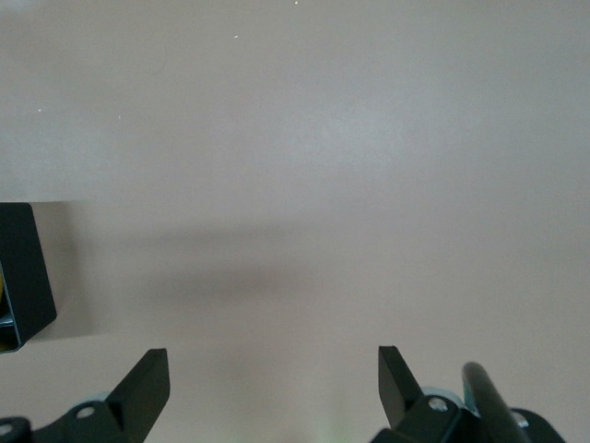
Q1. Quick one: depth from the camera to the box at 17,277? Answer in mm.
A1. 563 mm

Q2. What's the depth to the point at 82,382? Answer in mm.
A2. 676 mm

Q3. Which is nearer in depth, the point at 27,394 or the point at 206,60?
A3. the point at 206,60

